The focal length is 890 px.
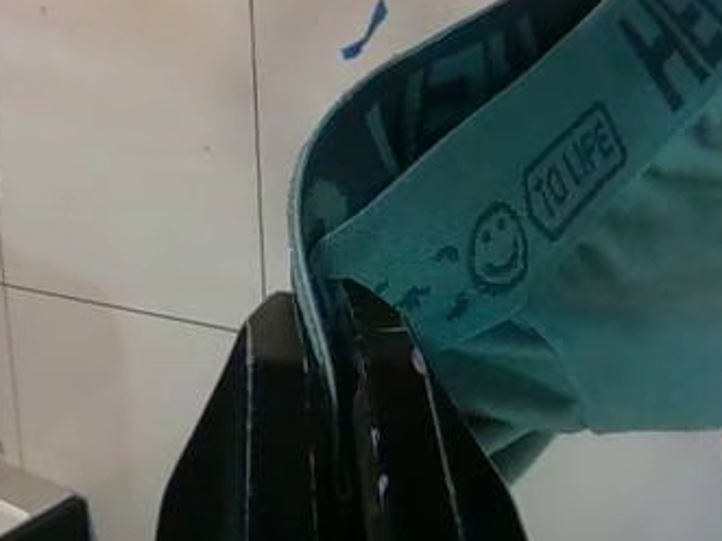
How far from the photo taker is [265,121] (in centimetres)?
109.8

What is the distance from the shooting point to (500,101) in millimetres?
142

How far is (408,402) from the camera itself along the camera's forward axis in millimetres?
83

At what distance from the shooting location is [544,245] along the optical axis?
0.14m

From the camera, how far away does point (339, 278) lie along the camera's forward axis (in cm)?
10.1

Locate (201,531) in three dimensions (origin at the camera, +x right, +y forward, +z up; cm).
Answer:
(-1.3, 7.2, -2.1)

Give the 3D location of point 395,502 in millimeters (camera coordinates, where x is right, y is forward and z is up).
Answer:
(3, 74, -18)

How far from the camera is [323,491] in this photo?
79 mm

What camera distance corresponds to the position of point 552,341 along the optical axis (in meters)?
0.14

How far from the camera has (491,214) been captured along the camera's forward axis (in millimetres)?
132

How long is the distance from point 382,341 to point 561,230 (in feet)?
0.20

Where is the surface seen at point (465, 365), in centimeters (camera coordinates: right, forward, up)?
(1.4, 12.8, -1.3)

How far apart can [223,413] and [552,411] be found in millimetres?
70

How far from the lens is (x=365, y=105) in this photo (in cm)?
12.8
